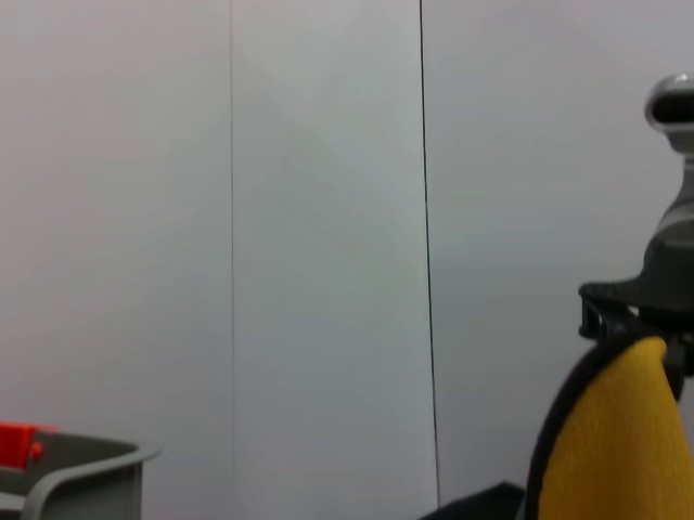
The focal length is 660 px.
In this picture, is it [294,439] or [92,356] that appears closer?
[92,356]

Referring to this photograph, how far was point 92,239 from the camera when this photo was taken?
0.532 meters

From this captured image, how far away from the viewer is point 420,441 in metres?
0.862

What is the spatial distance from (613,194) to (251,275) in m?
0.466

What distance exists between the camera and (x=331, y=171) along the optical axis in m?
0.772

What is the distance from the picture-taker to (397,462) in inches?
32.28

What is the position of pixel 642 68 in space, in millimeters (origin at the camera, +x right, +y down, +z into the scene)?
(374, -240, 824)

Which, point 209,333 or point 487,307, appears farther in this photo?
point 487,307

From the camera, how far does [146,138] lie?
58.2 centimetres

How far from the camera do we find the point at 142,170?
0.576 meters

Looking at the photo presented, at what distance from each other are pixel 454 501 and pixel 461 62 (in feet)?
1.962

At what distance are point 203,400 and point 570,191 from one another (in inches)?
20.88

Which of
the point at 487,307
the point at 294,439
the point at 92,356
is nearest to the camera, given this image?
the point at 92,356

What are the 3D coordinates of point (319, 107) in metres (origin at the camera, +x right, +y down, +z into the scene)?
(-0.024, -0.181, 0.770)

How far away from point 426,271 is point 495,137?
204mm

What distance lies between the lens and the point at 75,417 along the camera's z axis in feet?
1.666

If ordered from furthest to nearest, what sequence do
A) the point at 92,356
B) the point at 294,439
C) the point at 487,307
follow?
the point at 487,307 > the point at 294,439 > the point at 92,356

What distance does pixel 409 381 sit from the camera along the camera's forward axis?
0.853 metres

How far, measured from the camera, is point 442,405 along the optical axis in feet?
2.926

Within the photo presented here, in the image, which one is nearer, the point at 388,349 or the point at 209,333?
the point at 209,333

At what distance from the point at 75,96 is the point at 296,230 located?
264 mm

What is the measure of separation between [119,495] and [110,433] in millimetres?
288

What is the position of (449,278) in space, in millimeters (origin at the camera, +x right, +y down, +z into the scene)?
(150, 22, 905)
